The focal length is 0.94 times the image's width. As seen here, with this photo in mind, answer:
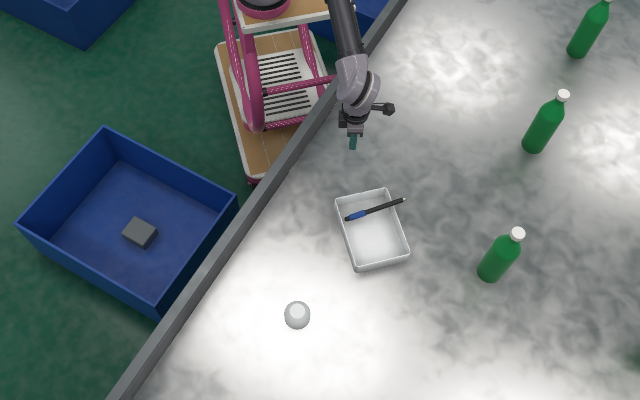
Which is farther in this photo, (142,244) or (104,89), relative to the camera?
(104,89)

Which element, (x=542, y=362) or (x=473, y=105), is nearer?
(x=542, y=362)

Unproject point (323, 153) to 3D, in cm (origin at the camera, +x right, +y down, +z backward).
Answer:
(1.1, -14.4, -186.2)

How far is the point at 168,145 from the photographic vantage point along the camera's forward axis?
287.3 centimetres

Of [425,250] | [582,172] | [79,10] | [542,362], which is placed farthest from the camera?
[79,10]

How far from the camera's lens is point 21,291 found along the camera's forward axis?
2.508m

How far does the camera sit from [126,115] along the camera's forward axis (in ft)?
9.667

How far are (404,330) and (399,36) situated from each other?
1.044m

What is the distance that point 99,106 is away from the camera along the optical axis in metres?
2.966

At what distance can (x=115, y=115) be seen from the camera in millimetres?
2944

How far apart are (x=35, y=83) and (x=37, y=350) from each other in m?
1.369

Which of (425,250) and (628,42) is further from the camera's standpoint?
(628,42)

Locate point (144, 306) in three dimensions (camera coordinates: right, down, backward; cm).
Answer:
(-67.0, 40.6, -230.3)

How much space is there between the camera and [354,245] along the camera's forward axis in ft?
5.629

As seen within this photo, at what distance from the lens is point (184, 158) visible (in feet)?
9.323

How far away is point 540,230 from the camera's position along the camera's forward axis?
1762 millimetres

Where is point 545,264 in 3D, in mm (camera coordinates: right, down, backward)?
(640, 183, -1711)

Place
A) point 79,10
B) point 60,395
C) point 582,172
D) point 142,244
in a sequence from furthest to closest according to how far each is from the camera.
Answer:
point 79,10 > point 142,244 > point 60,395 > point 582,172

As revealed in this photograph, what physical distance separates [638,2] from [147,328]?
2265mm

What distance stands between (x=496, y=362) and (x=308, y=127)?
2.768ft

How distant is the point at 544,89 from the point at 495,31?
285 mm

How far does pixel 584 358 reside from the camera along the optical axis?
1.588 meters

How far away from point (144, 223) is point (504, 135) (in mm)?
1528
